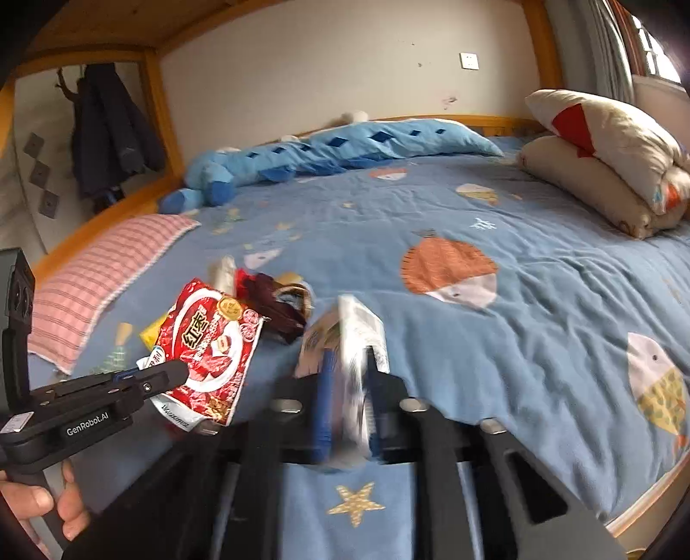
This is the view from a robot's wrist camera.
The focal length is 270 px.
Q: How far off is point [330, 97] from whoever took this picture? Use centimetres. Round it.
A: 97 centimetres.
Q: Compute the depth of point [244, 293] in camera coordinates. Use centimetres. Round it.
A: 30 centimetres.
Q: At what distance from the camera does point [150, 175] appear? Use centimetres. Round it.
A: 99 centimetres.
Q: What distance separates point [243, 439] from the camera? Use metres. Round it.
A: 0.06 metres.
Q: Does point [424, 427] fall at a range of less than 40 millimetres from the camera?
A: No.
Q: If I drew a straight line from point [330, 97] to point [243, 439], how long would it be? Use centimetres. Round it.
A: 129 centimetres.
